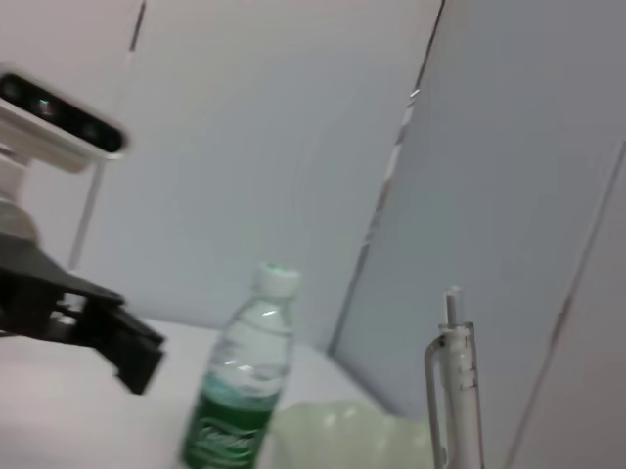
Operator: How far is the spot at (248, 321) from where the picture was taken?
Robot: I'd estimate 42.1cm.
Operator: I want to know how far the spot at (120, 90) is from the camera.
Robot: The depth is 76.3cm.
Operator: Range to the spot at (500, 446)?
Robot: It's 59.3cm away.
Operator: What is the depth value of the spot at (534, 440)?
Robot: That's 55.8cm.
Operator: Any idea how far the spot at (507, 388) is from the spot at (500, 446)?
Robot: It comes to 5.6cm.
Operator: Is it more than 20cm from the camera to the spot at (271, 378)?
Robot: yep
